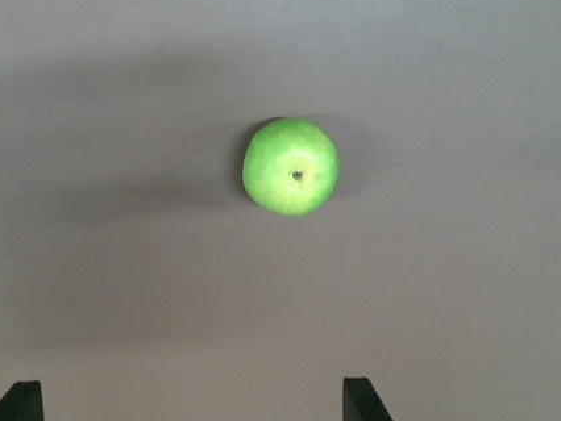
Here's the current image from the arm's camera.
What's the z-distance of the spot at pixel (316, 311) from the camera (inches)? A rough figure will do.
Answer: 21 inches
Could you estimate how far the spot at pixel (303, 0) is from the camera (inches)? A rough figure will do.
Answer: 16 inches
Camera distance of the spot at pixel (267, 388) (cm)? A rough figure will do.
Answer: 56 centimetres
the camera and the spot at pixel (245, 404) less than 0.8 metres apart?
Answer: yes
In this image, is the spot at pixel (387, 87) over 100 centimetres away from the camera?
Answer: no
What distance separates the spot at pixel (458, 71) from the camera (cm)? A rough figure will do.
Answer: 44 centimetres
